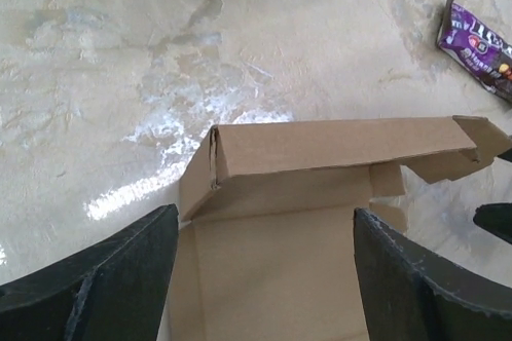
Relative to the jaws, the side-to-side position of the small purple packet is 18.9cm to the right.
From the end effector fingertips to the thin cardboard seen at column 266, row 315 it is 10.7cm.
Along the gripper's pointing direction, the small purple packet lies ahead of the fingertips by 19.6cm.
